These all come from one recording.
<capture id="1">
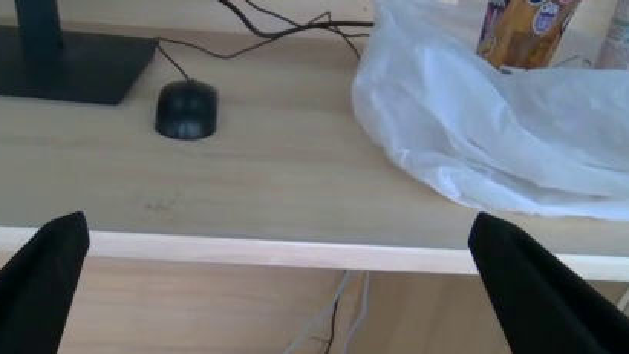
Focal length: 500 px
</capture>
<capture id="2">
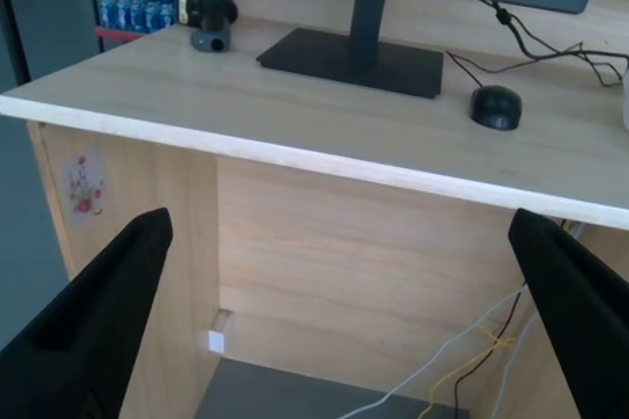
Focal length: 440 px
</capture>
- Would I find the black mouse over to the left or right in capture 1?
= left
